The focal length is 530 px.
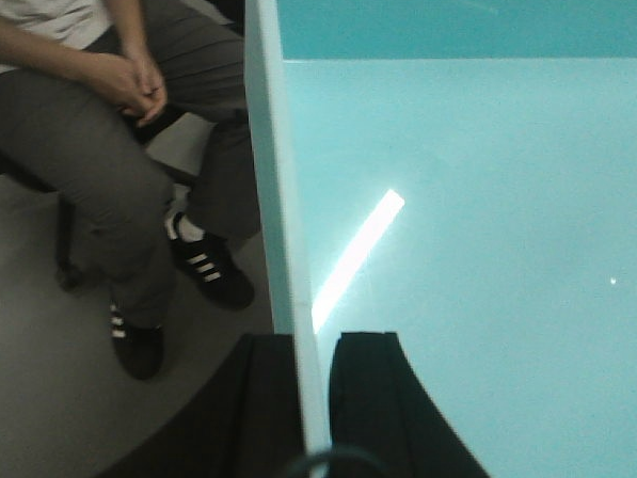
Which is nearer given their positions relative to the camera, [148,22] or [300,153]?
[300,153]

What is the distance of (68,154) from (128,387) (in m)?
0.567

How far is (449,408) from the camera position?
0.712 feet

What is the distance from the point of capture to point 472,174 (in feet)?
0.758

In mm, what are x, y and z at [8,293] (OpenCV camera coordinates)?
(-689, 122, 1176)

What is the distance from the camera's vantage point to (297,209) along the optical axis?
13.0cm

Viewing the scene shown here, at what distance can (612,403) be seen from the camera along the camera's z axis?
0.747 ft

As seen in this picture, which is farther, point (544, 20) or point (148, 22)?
point (148, 22)

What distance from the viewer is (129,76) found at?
0.835 meters

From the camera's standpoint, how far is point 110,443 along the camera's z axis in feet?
3.535

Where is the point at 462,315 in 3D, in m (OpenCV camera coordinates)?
(0.060, 0.032, 0.224)

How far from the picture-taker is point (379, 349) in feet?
0.339

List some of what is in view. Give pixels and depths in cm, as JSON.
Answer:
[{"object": "blue bin", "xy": [471, 197], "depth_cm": 23.0}]

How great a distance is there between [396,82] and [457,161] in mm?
45

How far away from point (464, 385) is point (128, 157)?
73.3 centimetres

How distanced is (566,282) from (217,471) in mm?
201

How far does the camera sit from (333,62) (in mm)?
235

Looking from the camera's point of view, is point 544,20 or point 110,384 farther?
point 110,384
